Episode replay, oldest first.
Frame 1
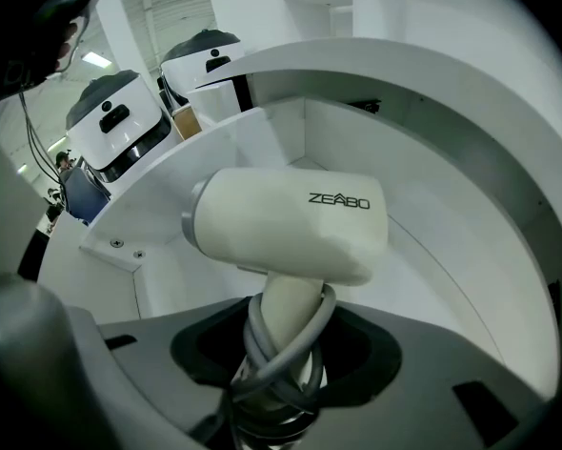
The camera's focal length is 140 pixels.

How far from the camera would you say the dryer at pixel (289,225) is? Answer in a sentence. The dryer at pixel (289,225) sits 7cm from the camera.
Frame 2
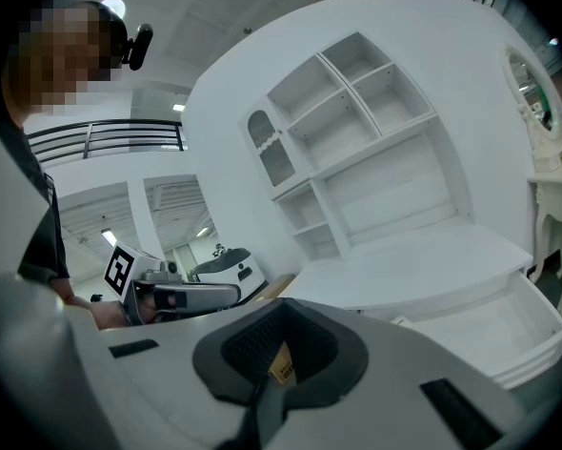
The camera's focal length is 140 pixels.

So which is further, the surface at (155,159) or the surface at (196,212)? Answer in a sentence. From the camera's viewpoint, the farther of the surface at (155,159) and the surface at (196,212) is the surface at (196,212).
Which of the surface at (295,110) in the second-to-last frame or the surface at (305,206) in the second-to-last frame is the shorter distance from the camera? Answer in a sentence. From the camera's viewpoint, the closer of the surface at (295,110) in the second-to-last frame and the surface at (305,206) in the second-to-last frame is the surface at (305,206) in the second-to-last frame.
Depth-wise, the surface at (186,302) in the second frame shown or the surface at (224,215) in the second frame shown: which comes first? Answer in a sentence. In the comparison between the surface at (186,302) in the second frame shown and the surface at (224,215) in the second frame shown, the closer to the camera is the surface at (186,302) in the second frame shown.
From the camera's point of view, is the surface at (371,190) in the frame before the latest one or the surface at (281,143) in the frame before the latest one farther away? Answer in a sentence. As for the surface at (281,143) in the frame before the latest one and the surface at (371,190) in the frame before the latest one, the farther away is the surface at (281,143) in the frame before the latest one.
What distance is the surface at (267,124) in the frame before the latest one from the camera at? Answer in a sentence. The distance between the lens and the surface at (267,124) in the frame before the latest one is 13cm.
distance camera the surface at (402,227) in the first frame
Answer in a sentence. From where the picture was taken, the surface at (402,227) in the first frame is about 11cm away.
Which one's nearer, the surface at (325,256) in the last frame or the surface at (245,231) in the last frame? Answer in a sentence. Of the surface at (325,256) in the last frame and the surface at (245,231) in the last frame, the camera is closer to the surface at (325,256) in the last frame.
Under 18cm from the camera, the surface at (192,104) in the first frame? no
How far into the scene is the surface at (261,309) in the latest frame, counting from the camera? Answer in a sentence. The camera is separated from the surface at (261,309) in the latest frame by 9cm.
